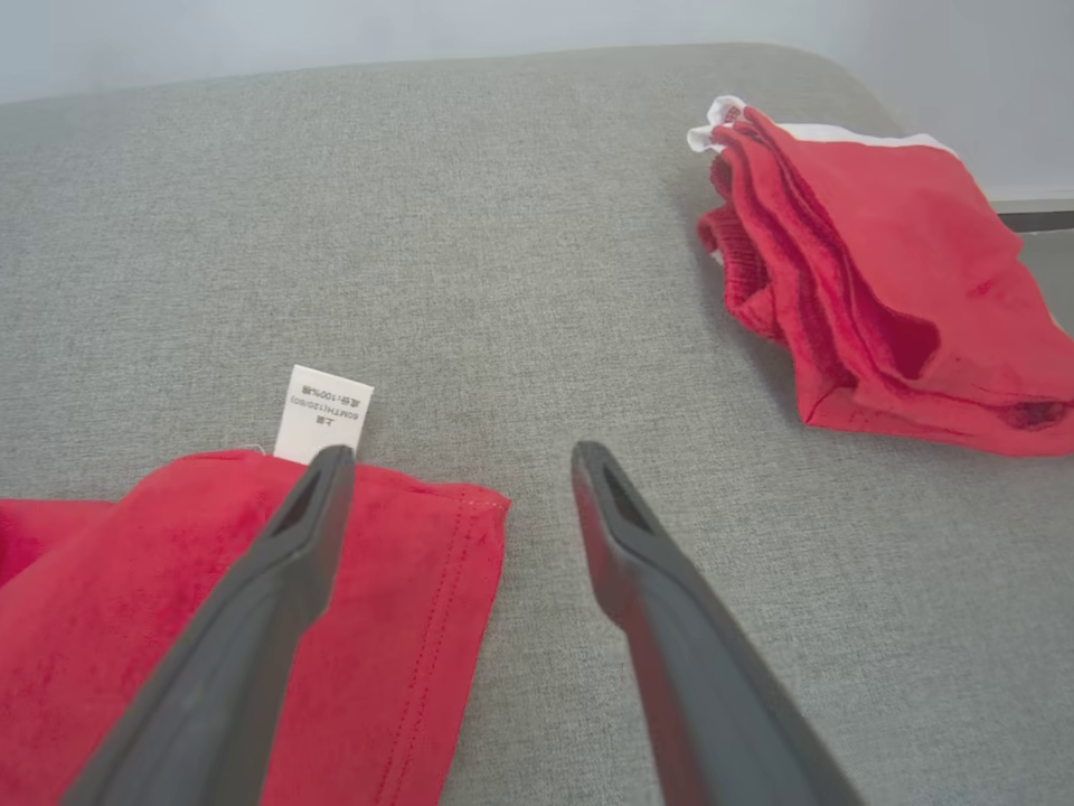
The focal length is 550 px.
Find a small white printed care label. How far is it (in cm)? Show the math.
Pixel: (328, 401)
Endpoints: (283, 409), (361, 431)
Apparent size = √((361 - 283)² + (431 - 409)²) = 81 px
Real size ≈ 2.5 cm
Distance = focal length · real size / apparent size = 550 · 2.5 / 81 = 17.0 cm
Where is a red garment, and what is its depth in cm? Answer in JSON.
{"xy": [879, 281], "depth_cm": 17.6}
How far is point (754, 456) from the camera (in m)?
0.203
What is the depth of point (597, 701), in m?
0.170
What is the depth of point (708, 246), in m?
0.244
